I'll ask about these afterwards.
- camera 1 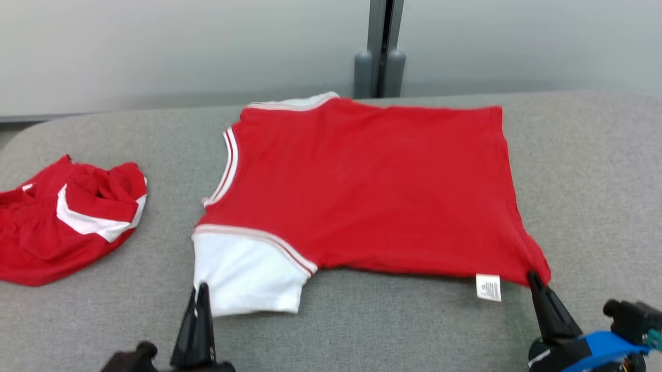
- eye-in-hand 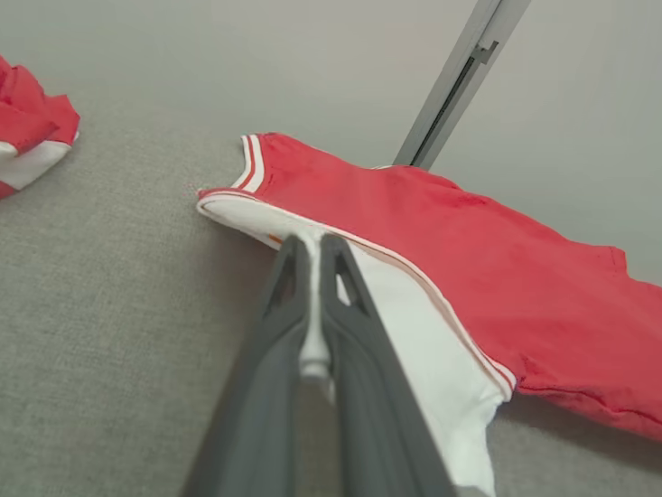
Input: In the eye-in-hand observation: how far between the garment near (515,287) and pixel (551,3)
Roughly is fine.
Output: Estimated: 50cm.
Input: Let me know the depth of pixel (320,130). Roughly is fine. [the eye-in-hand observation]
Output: Pixel (320,130) sits about 71cm away.
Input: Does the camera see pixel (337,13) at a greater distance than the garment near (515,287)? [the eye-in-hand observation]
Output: yes
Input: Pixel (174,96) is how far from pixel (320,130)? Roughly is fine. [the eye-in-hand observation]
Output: Close to 23cm.
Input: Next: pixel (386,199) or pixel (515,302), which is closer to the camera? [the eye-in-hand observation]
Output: Closer: pixel (515,302)
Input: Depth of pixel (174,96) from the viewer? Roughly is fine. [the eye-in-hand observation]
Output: Its depth is about 66cm.
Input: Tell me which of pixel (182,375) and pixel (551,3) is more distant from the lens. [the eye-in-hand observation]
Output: Looks like pixel (551,3).
